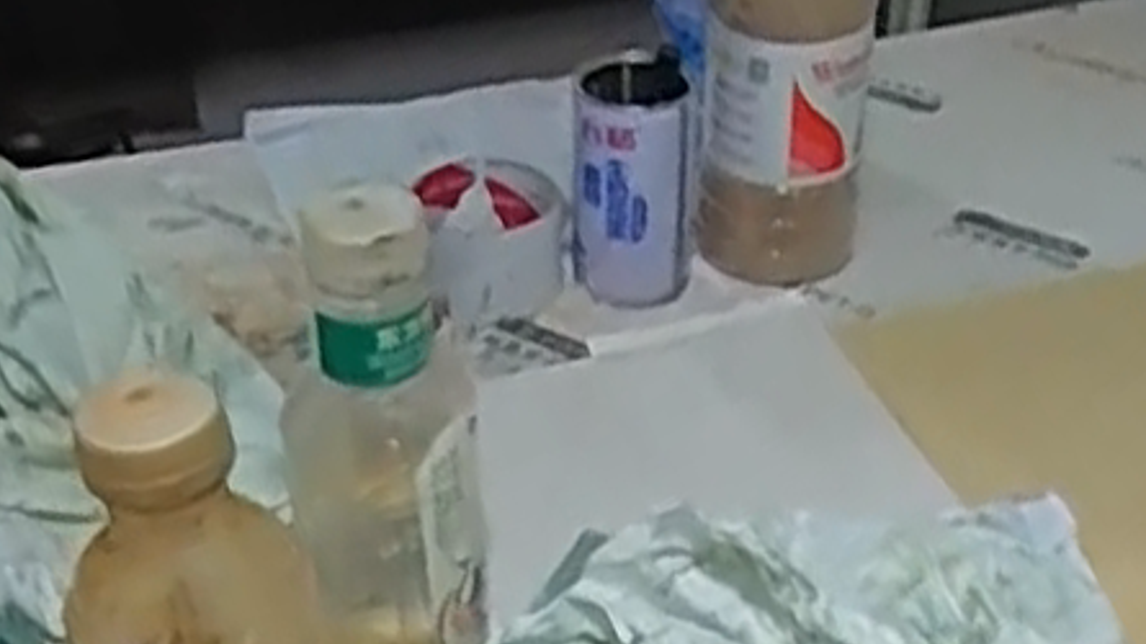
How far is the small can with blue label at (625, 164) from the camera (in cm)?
90.1
